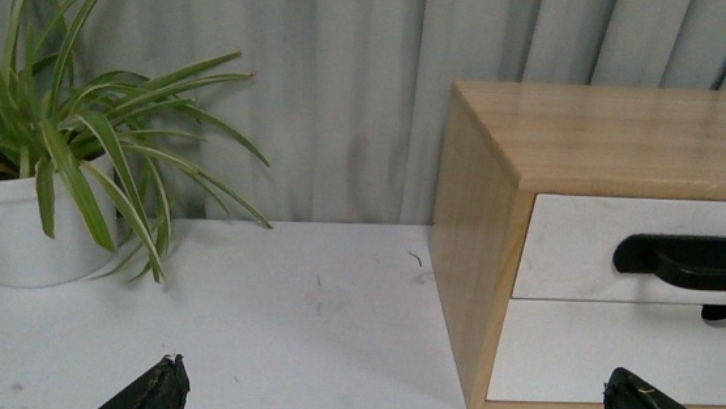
> Lateral offset, tool tip to the black bar handle, in centimeters?
22.9 centimeters right
> Which direction and how far sideways to align the fingertips with the drawer located at x=573, y=235, in centimeters?
14.3 centimeters right
> Range to the black bar handle, in centimeters?
About 32.7 centimeters
